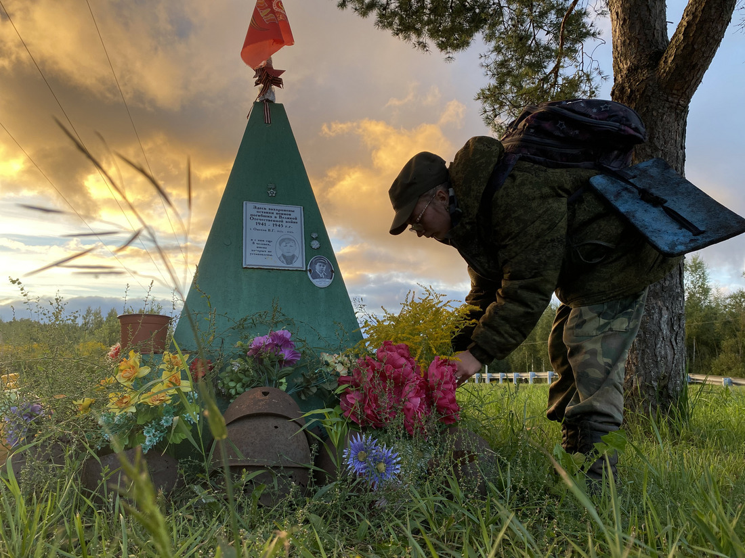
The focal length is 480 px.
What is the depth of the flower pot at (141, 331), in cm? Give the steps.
Endpoints: (118, 318), (171, 318)
Physical size ≈ 31.4 cm
Apparent size = 171 − 118 = 53 px
Distance from the camera = focal length × physical size ÷ apparent size = 480 × 31.4 ÷ 53 = 284.4 cm
